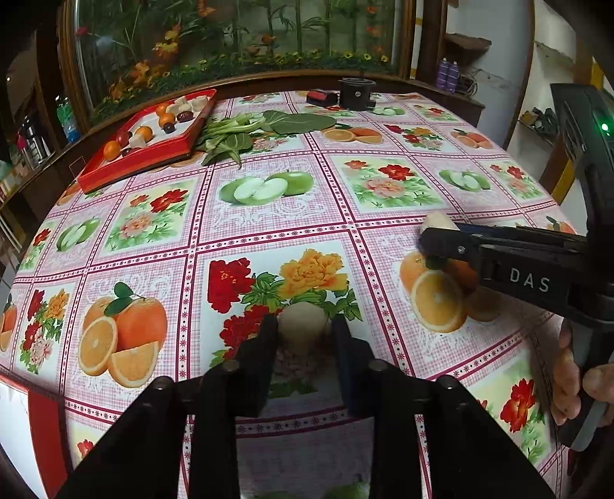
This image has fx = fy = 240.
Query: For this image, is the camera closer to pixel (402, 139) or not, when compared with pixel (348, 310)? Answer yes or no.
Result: No
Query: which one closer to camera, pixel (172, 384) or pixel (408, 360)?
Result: pixel (172, 384)
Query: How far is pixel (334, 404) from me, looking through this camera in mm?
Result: 100
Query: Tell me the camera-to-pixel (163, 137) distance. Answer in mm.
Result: 301
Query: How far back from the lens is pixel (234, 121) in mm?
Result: 270
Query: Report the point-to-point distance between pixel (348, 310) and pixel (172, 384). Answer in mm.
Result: 99
